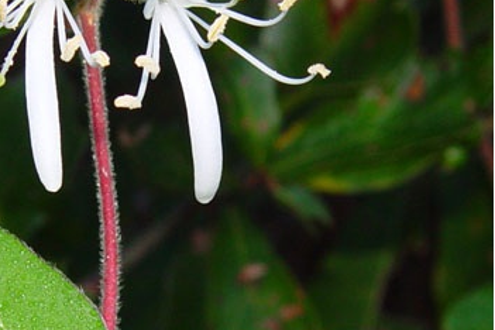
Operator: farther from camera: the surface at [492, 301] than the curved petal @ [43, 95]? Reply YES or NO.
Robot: YES.
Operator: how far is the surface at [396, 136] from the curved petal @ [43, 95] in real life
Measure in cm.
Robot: About 10.3 centimetres, straight-line.
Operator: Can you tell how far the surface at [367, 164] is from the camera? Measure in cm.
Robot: I'd estimate 32.0 centimetres.
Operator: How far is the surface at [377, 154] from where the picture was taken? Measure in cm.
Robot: About 31.6 centimetres.
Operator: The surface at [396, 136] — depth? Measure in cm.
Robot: 31.7 centimetres, roughly.
